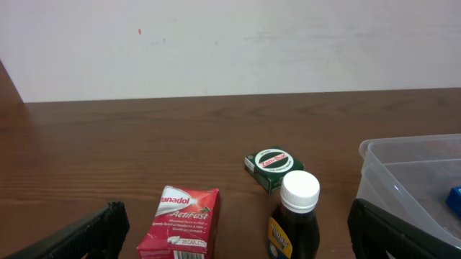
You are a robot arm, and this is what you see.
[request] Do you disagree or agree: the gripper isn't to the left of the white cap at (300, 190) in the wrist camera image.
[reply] Disagree
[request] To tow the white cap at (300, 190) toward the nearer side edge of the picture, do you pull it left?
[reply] No
